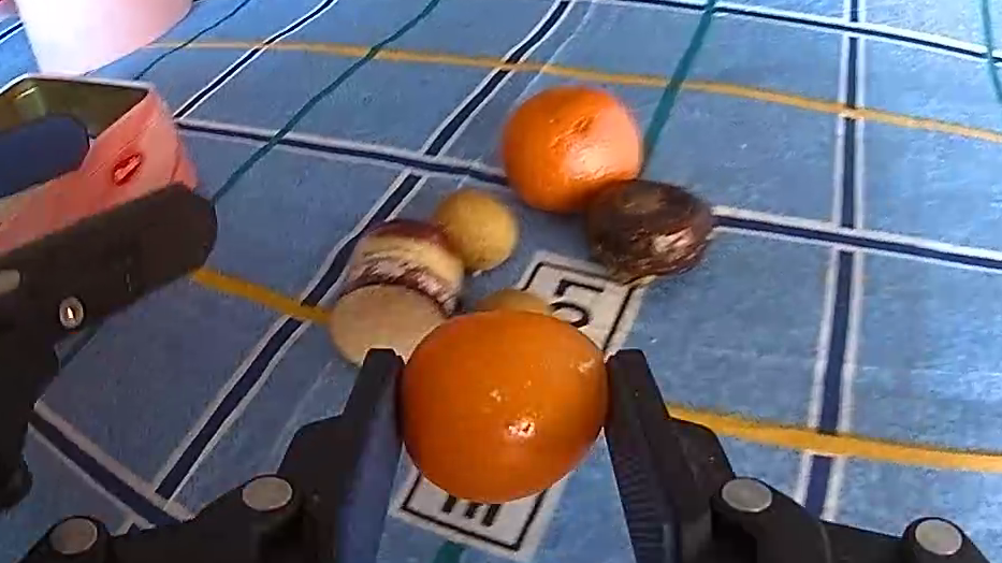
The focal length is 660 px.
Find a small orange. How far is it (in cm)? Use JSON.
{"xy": [503, 404], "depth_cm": 10.1}
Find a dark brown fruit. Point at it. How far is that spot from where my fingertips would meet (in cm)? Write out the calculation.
Where the fingertips would meet: pixel (505, 380), depth ≈ 12.9 cm
Dark brown fruit: pixel (649, 227), depth ≈ 18.1 cm
Ahead = object depth − fingertip depth = 18.1 − 12.9 = 5.2 cm
Right of the fingertips ≈ 4.0 cm
Down from the fingertips ≈ -2.8 cm
Distance = √(ahead² + right² + down²) = √(5.2² + 4.0² + (-2.8)²) = 7.1 cm
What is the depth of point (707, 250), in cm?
19.9
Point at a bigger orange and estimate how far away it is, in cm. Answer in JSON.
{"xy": [570, 148], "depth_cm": 20.2}
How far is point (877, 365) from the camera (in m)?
0.154
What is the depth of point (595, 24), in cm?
32.8
